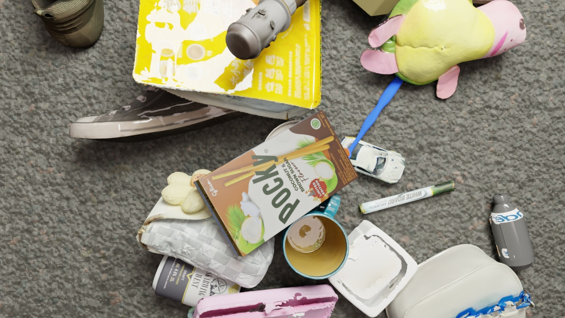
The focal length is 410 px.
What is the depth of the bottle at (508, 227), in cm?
59.8
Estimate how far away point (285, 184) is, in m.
0.489
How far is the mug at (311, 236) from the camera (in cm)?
55.6
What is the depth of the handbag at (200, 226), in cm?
54.0
